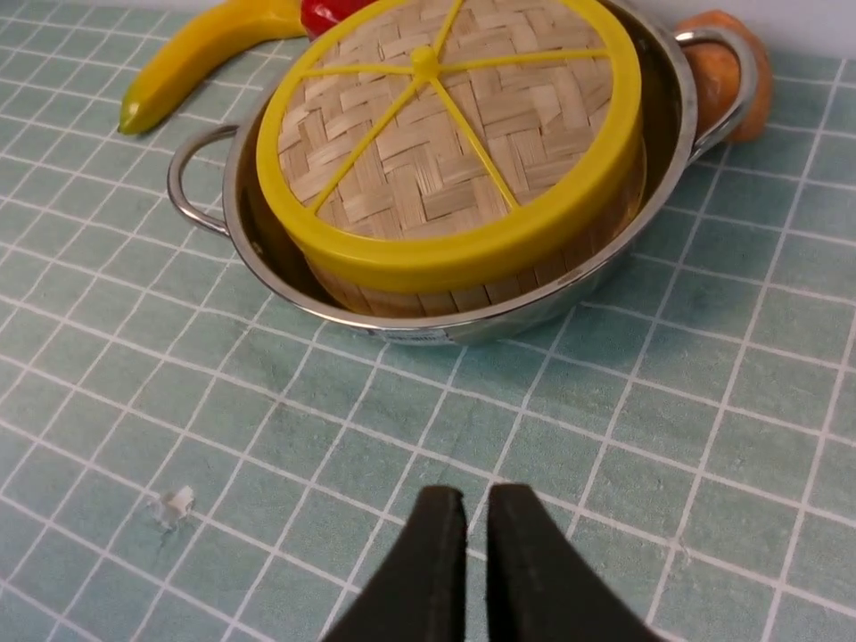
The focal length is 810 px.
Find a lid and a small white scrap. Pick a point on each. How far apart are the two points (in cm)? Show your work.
Lid: at (438, 172), depth ≈ 41.6 cm
Small white scrap: at (172, 505), depth ≈ 45.9 cm
Difference in the image plane ≈ 23.5 cm
Depth difference = 45.9 − 41.6 = 4.3 cm
Total distance = √(difference in the image plane² + depth difference²) = √(23.5² + 4.3²) = 23.9 cm
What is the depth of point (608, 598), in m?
0.085
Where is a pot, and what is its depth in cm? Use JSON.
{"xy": [247, 224], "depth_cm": 47.0}
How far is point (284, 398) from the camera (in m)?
0.480
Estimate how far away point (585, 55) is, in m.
0.440
